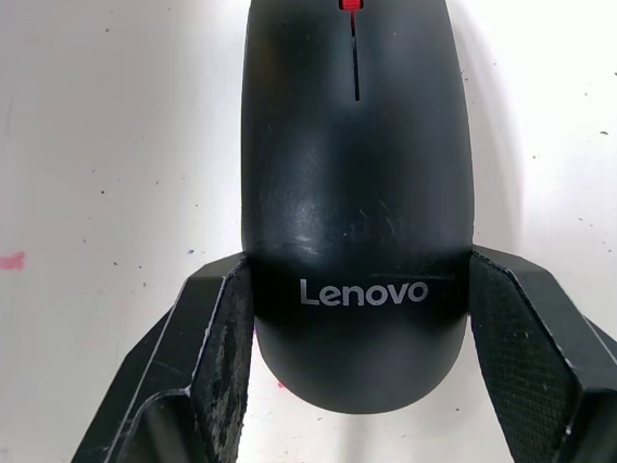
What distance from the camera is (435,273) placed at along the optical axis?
0.09 metres

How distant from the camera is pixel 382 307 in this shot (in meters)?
0.09

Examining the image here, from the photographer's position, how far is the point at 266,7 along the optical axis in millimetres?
106

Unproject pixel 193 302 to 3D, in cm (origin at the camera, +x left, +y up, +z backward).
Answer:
(1.9, -1.2, -6.9)

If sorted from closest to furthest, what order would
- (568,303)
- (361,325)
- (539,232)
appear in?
1. (568,303)
2. (361,325)
3. (539,232)

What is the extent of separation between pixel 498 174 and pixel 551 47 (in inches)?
1.66

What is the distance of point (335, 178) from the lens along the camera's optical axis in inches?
3.46

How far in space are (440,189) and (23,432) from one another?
140mm

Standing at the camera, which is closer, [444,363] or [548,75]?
[444,363]

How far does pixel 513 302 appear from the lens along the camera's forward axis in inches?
2.76

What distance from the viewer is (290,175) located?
9.1 centimetres

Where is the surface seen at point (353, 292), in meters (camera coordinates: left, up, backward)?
(-0.009, -0.012, -0.085)

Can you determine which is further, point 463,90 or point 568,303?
point 463,90

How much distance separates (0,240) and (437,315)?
135mm

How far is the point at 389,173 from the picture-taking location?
0.09 m

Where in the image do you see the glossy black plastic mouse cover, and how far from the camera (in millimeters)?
(356, 192), 87 millimeters

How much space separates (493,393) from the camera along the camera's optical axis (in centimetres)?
8.0

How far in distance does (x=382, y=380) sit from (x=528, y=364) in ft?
0.10
